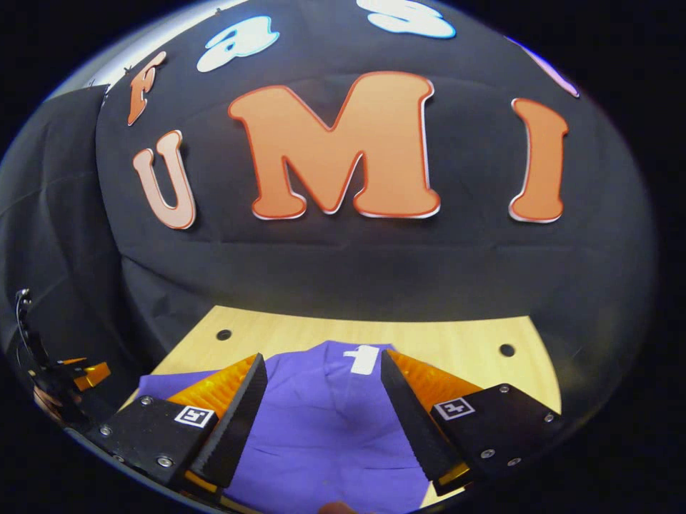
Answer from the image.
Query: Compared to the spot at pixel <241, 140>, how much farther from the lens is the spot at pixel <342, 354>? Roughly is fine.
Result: 7 inches
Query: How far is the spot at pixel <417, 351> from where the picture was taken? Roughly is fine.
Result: 20 inches
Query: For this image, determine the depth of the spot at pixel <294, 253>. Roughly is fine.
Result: 19 inches
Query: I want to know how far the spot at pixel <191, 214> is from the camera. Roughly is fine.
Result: 18 inches
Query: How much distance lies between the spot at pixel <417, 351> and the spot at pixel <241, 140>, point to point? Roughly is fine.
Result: 25 inches
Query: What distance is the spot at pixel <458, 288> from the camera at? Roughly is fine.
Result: 19 inches
